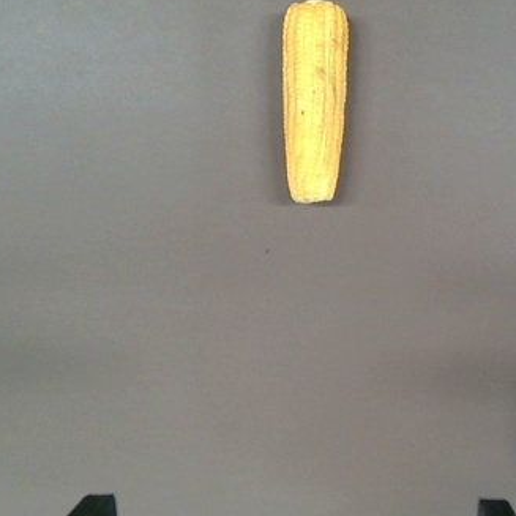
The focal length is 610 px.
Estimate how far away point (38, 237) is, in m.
0.54
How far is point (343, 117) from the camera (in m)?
0.49
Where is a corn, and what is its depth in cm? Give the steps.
Location: (316, 27)
Opposite edges: (315, 0), (315, 201)
Size in the image = 201 − 0 = 201 px
Physical size ≈ 15.2 cm
Distance = focal length × physical size ÷ size in the image = 610 × 15.2 ÷ 201 = 46.1 cm
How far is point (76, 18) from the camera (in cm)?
49.6
